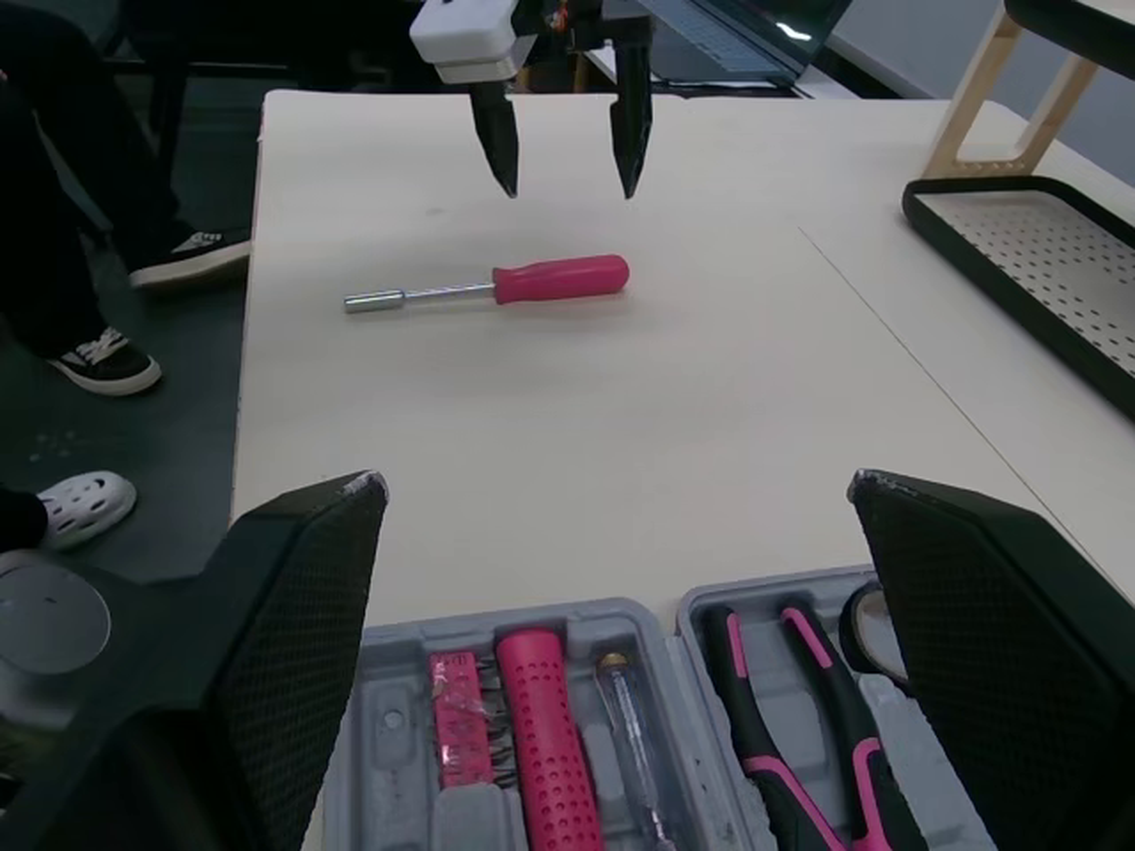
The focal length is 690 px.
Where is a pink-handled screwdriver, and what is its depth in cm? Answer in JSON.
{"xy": [586, 275], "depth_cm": 42.3}
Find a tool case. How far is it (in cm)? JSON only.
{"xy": [979, 577], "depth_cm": 7.2}
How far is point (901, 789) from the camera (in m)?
0.235
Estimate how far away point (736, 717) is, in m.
0.241
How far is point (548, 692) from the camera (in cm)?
23.9
